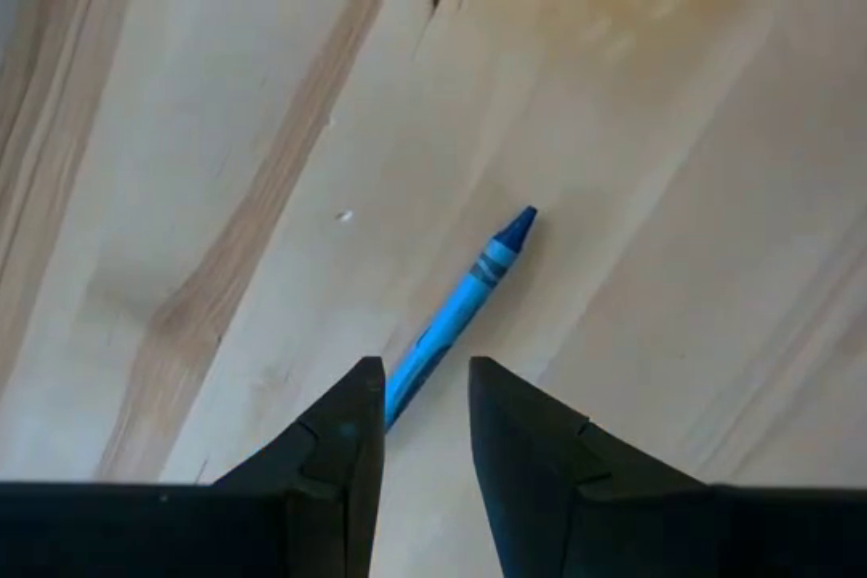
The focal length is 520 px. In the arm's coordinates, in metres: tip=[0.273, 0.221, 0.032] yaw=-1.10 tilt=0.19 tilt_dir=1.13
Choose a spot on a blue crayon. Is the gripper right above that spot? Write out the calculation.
Blue crayon: pixel (464, 309)
Spot straight below the gripper: (436, 332)
Gap right in the picture ~ 0.008 m
Gap up in the picture ~ 0.007 m
Picture right, in the arm's axes = (cos(yaw), sin(yaw)) = (cos(-1.10), sin(-1.10)) = (0.454, -0.891)
Picture up, in the arm's axes = (-sin(yaw), cos(yaw)) = (0.891, 0.454)
Move = gap right * picture right + gap up * picture up = 0.008 * (0.454, -0.891) + 0.007 * (0.891, 0.454) = (0.010, -0.004) m
Target = tip + move = (0.273, 0.221) + (0.010, -0.004) = (0.283, 0.217) m
Length of the move = sqrt(0.010**2 + (-0.004)**2) = 0.011 m
Lined up (within 0.02 m)? 0.011 < 0.02, so yes
